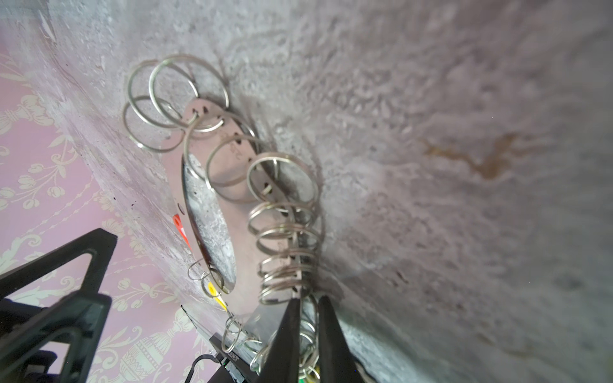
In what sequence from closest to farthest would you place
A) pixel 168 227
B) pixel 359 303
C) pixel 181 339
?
pixel 359 303, pixel 168 227, pixel 181 339

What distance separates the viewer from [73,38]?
0.474 feet

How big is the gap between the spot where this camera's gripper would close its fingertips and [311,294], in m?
0.006

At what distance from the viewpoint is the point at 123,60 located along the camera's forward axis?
11.3 cm

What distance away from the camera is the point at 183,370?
21.82 inches

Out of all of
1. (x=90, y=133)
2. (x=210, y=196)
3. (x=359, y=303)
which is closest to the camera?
(x=359, y=303)

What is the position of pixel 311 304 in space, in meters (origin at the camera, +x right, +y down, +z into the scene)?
(0.001, 0.050, 0.097)

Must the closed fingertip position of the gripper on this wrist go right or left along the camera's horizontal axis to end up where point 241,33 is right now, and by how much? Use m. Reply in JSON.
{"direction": "left", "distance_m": 0.017}

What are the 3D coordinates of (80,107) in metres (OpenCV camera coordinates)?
(-0.244, -0.079, 0.230)

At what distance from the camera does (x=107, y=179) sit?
347mm

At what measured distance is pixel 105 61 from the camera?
0.420 ft

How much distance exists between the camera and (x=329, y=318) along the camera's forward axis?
79 mm

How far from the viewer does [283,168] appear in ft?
0.24

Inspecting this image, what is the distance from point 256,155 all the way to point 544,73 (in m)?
0.07

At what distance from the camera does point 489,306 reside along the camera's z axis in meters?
0.05

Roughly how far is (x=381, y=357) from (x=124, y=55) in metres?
0.18

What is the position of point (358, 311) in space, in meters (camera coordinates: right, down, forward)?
(0.019, 0.046, 0.083)

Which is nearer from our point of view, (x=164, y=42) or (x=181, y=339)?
(x=164, y=42)

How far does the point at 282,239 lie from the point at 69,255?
6.15 inches

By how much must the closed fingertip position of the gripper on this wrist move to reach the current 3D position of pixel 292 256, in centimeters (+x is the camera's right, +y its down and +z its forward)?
(-0.5, -2.5, -1.0)

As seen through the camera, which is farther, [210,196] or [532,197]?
[210,196]

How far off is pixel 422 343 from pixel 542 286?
4.1 centimetres

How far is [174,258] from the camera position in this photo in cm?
28.5

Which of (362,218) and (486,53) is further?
(362,218)

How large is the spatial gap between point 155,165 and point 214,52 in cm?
12.4

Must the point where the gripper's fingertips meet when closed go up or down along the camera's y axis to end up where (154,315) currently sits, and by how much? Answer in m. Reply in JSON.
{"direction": "down", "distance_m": 0.249}
